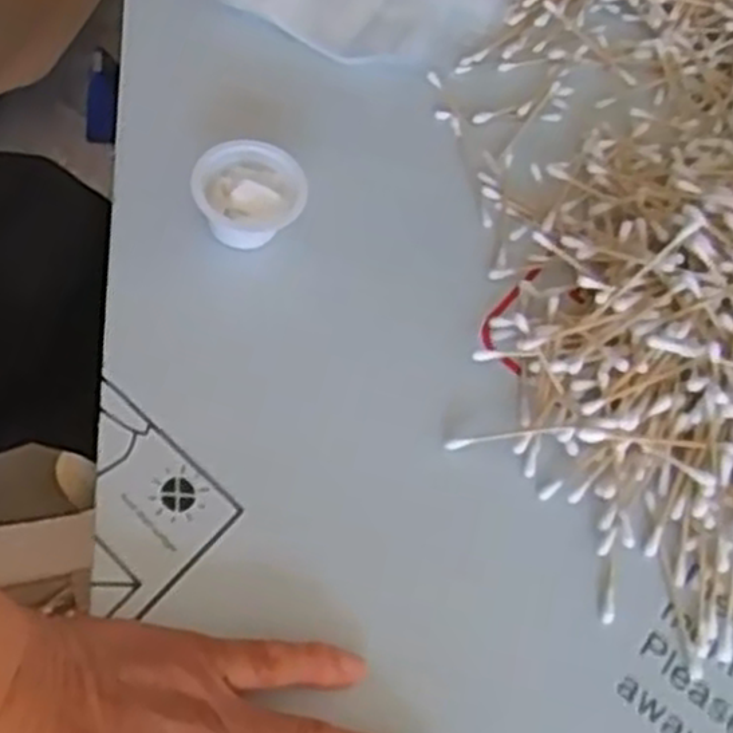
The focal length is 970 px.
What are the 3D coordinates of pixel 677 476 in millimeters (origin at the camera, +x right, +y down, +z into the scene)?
(129, 42, 446)

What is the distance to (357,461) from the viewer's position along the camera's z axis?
45.7 cm

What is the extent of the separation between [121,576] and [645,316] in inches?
9.94

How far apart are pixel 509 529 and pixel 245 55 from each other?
28.2 cm

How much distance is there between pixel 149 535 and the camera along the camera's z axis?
0.398 metres

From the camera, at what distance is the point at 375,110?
519mm

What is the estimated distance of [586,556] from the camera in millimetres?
432

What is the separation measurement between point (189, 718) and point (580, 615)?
0.165m

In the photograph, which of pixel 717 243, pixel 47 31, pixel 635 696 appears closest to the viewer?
pixel 635 696

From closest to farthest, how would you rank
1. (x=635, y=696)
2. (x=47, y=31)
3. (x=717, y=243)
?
(x=635, y=696), (x=717, y=243), (x=47, y=31)

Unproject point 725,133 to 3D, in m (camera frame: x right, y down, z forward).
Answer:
(0.198, -0.132, 0.556)

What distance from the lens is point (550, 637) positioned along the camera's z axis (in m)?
0.427

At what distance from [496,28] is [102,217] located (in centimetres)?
26.5

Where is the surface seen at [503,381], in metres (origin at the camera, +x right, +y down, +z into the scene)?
(0.061, 0.004, 0.463)

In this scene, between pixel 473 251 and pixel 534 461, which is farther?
pixel 473 251

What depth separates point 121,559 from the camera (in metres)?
0.391

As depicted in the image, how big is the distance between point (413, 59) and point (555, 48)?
0.093 metres

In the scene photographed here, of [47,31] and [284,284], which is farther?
[47,31]

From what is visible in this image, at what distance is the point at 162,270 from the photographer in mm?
479

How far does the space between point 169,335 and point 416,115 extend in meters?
0.181

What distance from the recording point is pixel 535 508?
1.445ft

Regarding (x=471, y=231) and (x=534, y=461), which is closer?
(x=534, y=461)

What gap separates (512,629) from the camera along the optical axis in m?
0.430
